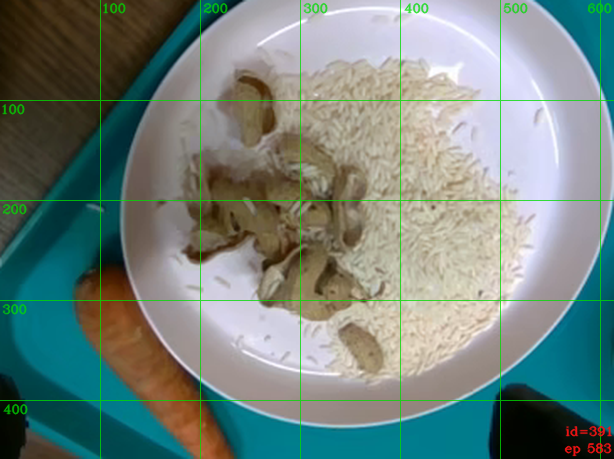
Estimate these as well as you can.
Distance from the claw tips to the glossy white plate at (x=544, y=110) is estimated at 17.5 cm.
